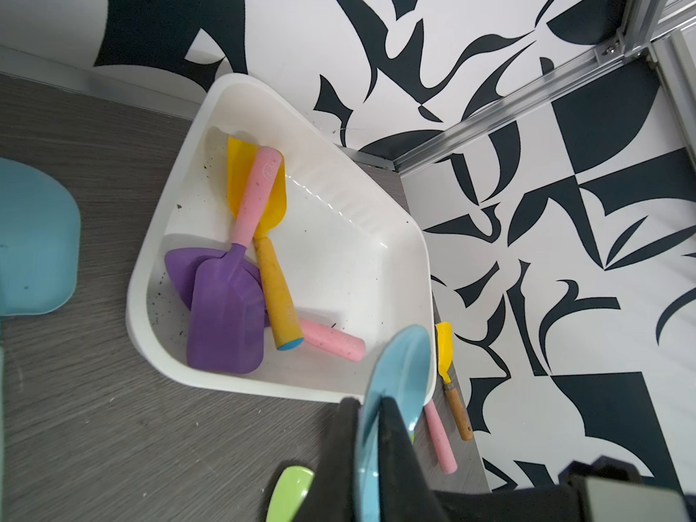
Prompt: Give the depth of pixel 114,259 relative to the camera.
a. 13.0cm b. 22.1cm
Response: b

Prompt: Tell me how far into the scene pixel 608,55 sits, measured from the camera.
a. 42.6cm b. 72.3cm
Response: a

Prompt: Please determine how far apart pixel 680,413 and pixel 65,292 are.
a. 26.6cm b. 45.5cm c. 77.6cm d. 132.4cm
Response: c

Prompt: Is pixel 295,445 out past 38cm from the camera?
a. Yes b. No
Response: b

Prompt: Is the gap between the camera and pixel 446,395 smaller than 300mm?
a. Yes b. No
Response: b

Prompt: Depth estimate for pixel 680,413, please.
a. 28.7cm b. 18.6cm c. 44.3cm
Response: c

